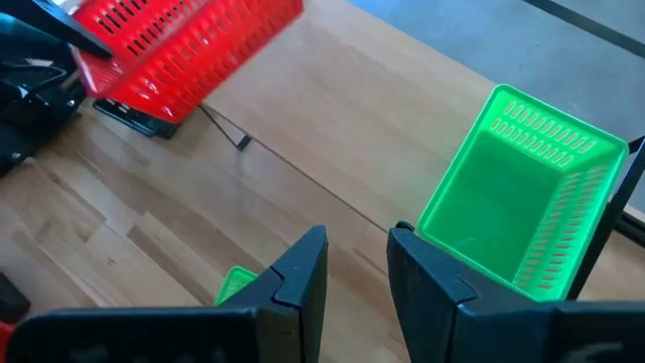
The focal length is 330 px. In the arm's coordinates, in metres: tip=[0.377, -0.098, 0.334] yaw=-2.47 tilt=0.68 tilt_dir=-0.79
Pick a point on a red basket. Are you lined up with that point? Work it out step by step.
Red basket: pixel (182, 41)
Spot straight below the gripper: (358, 275)
Error right in the picture ≈ -0.108 m
Error up in the picture ≈ 0.132 m
Picture right, in the arm's axes = (cos(yaw), sin(yaw)) = (cos(-2.47), sin(-2.47)) = (-0.783, -0.622)
Picture up, in the arm's axes = (-sin(yaw), cos(yaw)) = (0.622, -0.783)
Move = error right × picture right + error up × picture up = -0.108 × (-0.783, -0.622) + 0.132 × (0.622, -0.783) = (0.167, -0.036) m
Target = tip + move = (0.377, -0.098) + (0.167, -0.036) = (0.544, -0.134) m
Length of the move = √(0.167² + (-0.036)²) = 0.171 m
Lined up (within 0.02 m)? 0.171 ≥ 0.02, so no
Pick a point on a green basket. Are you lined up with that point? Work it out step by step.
Green basket: pixel (514, 211)
Spot straight below the gripper: (358, 275)
Error right in the picture ≈ 0.146 m
Error up in the picture ≈ 0.052 m
Picture right, in the arm's axes = (cos(yaw), sin(yaw)) = (cos(-2.47), sin(-2.47)) = (-0.783, -0.622)
Picture up, in the arm's axes = (-sin(yaw), cos(yaw)) = (0.622, -0.783)
Move = error right × picture right + error up × picture up = 0.146 × (-0.783, -0.622) + 0.052 × (0.622, -0.783) = (-0.082, -0.132) m
Target = tip + move = (0.377, -0.098) + (-0.082, -0.132) = (0.295, -0.230) m
Length of the move = √((-0.082)² + (-0.132)²) = 0.155 m
Lined up (within 0.02 m)? 0.155 ≥ 0.02, so no
